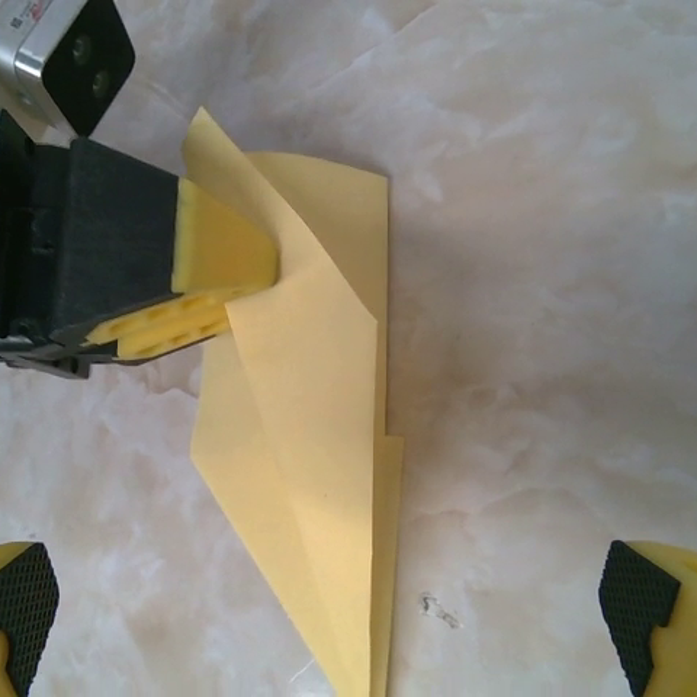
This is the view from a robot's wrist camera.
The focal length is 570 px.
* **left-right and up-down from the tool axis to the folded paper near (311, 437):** 5 mm to the left; 30 mm down.
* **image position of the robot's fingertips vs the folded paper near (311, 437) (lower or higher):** Lower.
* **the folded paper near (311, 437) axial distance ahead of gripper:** 83 mm.
